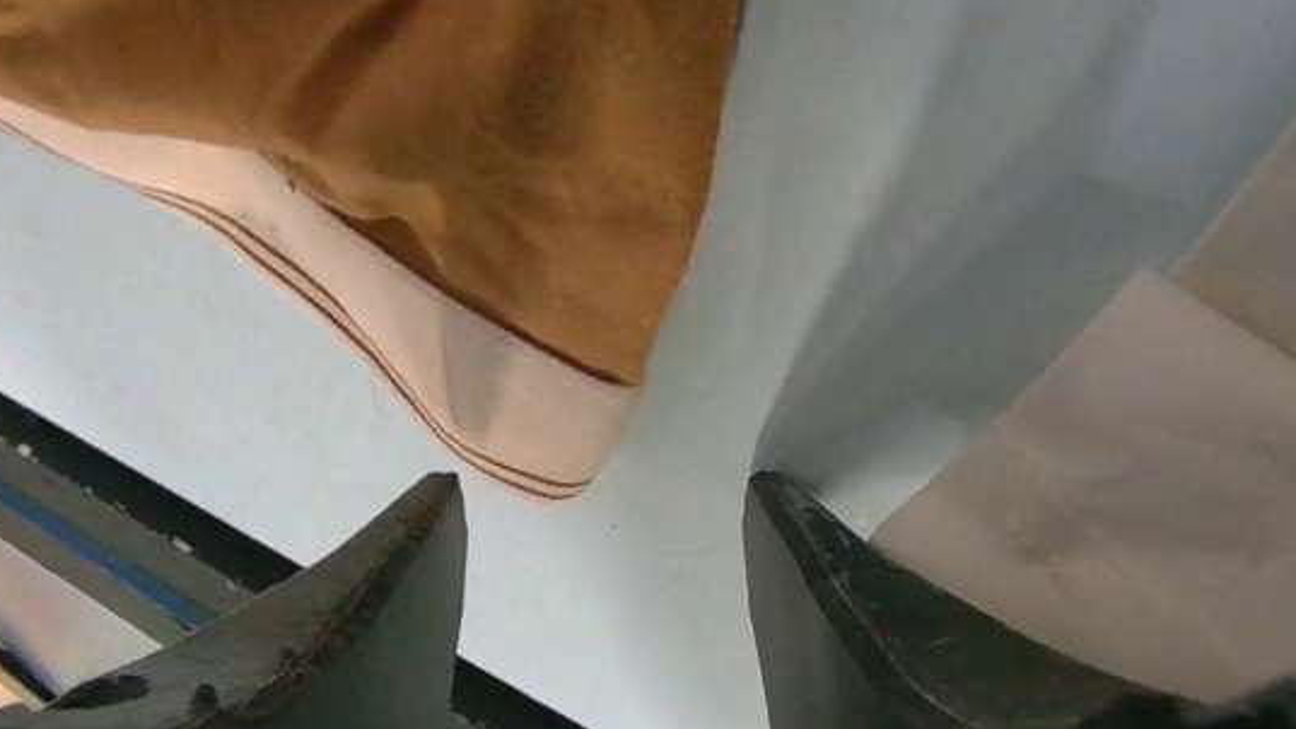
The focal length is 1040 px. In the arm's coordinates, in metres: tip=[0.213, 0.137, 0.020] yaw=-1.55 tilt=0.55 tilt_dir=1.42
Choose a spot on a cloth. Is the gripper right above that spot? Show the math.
Cloth: pixel (1294, 486)
Spot straight below the gripper: (647, 437)
Error right in the image ≈ 0.069 m
Error up in the image ≈ 0.052 m, after correcting for the viewing angle (in raw pixels, the point is below the landing spot)
Image right, in the arm's axes = (cos(yaw), sin(yaw)) = (cos(-1.55), sin(-1.55)) = (0.021, -1.000)
Image up, in the arm's axes = (-sin(yaw), cos(yaw)) = (1.000, 0.021)
Move = error right × image right + error up × image up = 0.069 × (0.021, -1.000) + 0.052 × (1.000, 0.021) = (0.053, -0.068) m
Goal = tip + move = (0.213, 0.137) + (0.053, -0.068) = (0.266, 0.069) m
Length of the move = √(0.053² + (-0.068)²) = 0.086 m
Lined up (within 0.02 m)? 0.086 ≥ 0.02, so no
